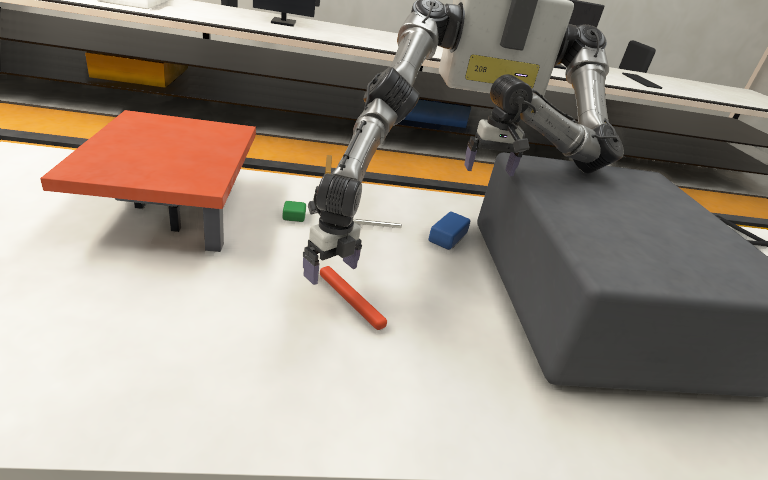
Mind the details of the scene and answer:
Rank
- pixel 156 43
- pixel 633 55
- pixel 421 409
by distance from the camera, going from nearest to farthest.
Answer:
pixel 421 409, pixel 156 43, pixel 633 55

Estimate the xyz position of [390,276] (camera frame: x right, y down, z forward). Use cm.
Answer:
(1.6, 8.8, 114.2)

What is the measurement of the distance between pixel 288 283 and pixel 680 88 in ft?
14.593

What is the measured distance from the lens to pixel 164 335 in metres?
0.878

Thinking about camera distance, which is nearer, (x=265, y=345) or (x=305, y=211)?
(x=265, y=345)

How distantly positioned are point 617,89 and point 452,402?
11.855 feet

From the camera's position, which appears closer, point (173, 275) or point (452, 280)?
point (173, 275)

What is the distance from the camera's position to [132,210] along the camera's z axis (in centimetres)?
120.6

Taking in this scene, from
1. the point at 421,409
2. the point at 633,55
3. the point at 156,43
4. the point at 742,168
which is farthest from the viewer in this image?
the point at 633,55

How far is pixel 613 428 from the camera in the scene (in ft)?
2.825

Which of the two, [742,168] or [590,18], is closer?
[590,18]

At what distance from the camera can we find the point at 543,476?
757 mm

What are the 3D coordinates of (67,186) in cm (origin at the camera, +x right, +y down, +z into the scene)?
(-65.3, -11.0, 97.9)

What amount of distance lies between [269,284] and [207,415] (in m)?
0.345

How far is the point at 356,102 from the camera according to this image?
4.101 meters

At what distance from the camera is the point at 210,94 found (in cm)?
368.1

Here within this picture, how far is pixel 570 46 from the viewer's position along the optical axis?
1.360 meters

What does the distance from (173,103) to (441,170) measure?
2353 mm

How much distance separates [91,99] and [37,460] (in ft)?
13.022

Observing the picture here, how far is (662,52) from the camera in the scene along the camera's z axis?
561.9cm

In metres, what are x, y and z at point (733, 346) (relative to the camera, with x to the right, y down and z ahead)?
(0.649, 0.198, 0.883)

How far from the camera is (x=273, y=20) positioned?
3738mm

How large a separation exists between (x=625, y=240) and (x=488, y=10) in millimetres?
728
